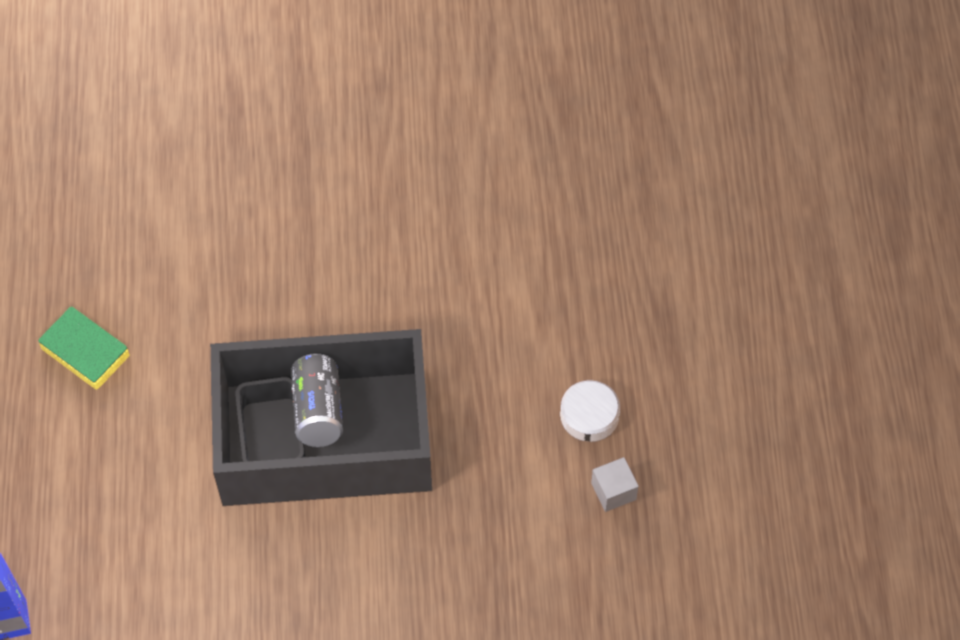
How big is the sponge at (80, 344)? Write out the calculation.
Real span ≈ 11.8 cm
Edges: (53, 324), (115, 370)
Span in the image = √((115 - 53)² + (370 - 324)²) = 77 px
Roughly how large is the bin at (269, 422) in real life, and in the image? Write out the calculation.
Real span ≈ 11.4 cm
Edges: (265, 380), (274, 459)
Span in the image = √((274 - 265)² + (459 - 380)²) = 80 px
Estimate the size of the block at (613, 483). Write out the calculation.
Real span ≈ 6.1 cm
Edges: (606, 464), (622, 504)
Span in the image = √((622 - 606)² + (504 - 464)²) = 43 px
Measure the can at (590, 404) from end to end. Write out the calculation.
Real span ≈ 8.9 cm
Edges: (590, 381), (590, 441)
Span in the image = 441 - 381 = 60 px
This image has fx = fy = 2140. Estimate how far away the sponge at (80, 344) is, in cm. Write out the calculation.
Distance = focal length × real span / span in the image = 2140 × 11.8 / 77 = 327.9 cm
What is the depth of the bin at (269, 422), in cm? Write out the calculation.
Distance = focal length × real span / span in the image = 2140 × 11.4 / 80 = 304.9 cm
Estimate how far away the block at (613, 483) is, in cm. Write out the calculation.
Distance = focal length × real span / span in the image = 2140 × 6.1 / 43 = 303.6 cm
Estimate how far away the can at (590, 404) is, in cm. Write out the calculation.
Distance = focal length × real span / span in the image = 2140 × 8.9 / 60 = 317.4 cm
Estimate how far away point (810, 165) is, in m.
3.308
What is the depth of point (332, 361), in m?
3.045
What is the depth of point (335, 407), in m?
2.987
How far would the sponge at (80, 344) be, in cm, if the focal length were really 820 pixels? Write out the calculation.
Distance = focal length × real span / span in the image = 820 × 11.8 / 77 = 125.7 cm
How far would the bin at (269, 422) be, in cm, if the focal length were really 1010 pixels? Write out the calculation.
Distance = focal length × real span / span in the image = 1010 × 11.4 / 80 = 143.9 cm
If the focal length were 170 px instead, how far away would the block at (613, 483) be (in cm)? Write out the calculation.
Distance = focal length × real span / span in the image = 170 × 6.1 / 43 = 24.1 cm
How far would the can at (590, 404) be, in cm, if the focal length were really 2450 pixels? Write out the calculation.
Distance = focal length × real span / span in the image = 2450 × 8.9 / 60 = 363.4 cm
